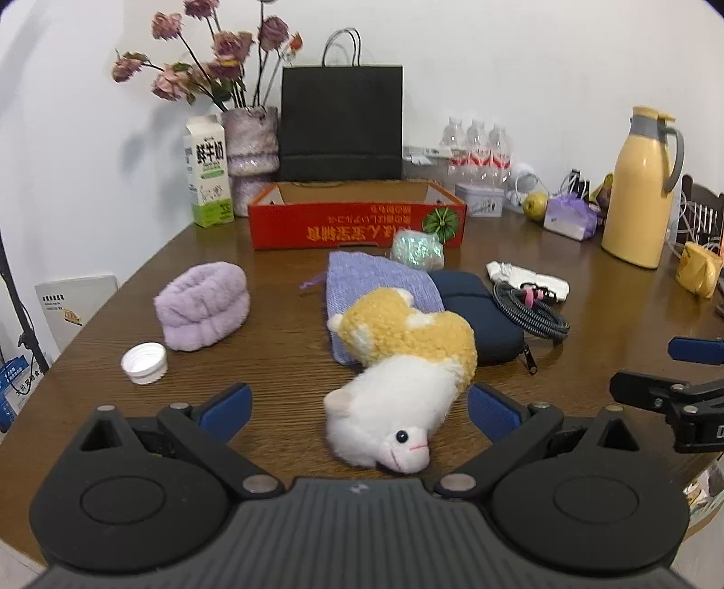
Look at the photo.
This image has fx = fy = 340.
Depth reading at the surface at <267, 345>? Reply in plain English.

Looks like 11.2 inches.

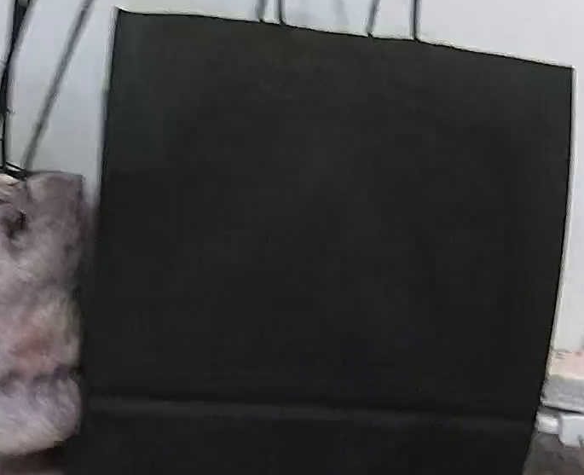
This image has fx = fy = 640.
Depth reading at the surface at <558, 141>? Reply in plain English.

Looks like 12.7 inches.

